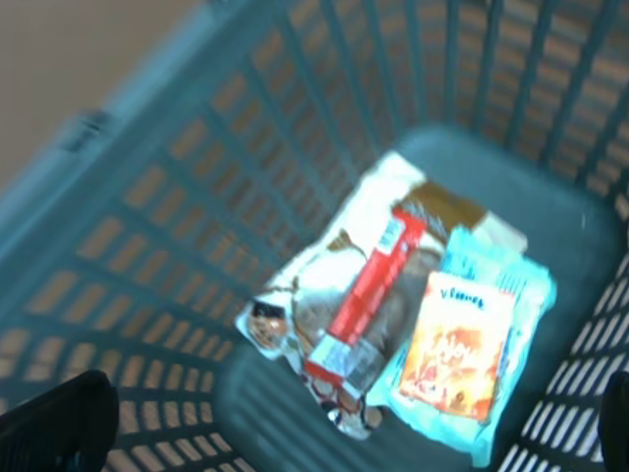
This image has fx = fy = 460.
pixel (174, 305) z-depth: 32.9 cm
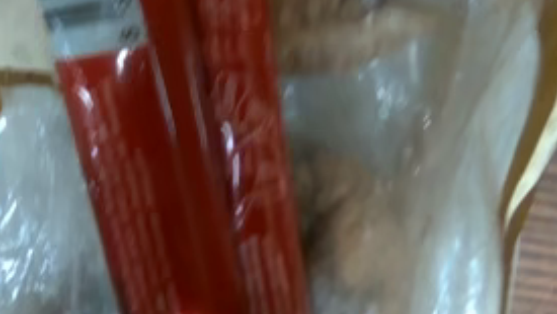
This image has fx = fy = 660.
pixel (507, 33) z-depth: 10.6 cm
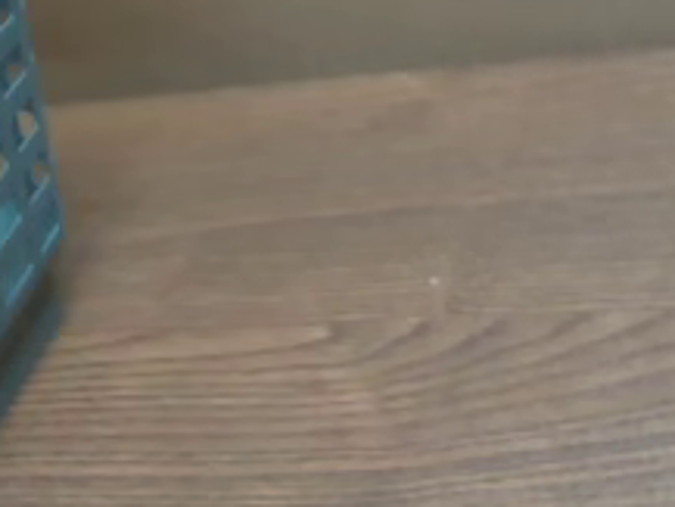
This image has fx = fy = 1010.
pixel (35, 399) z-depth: 40.3 cm
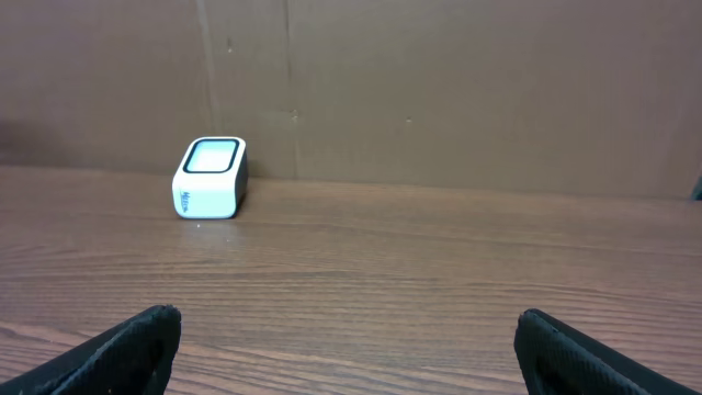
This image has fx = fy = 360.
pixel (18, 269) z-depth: 40.9 cm
